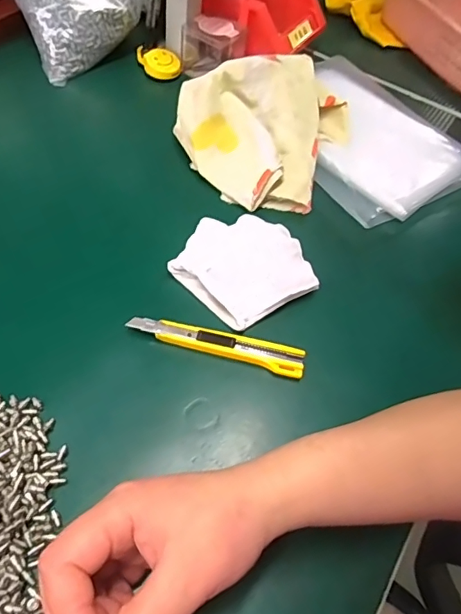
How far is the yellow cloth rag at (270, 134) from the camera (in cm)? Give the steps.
Endpoints: (173, 133), (346, 133)
Physical size ~ 17.0 cm
Apparent size = 346 - 173 = 173 px
Focal length ~ 490 px
Depth = focal length * physical size / apparent size = 490 * 17.0 / 173 = 48.2 cm
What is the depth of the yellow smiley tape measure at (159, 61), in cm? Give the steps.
Endpoints: (137, 62), (181, 62)
Physical size ~ 5.2 cm
Apparent size = 181 - 137 = 44 px
Depth = focal length * physical size / apparent size = 490 * 5.2 / 44 = 57.9 cm
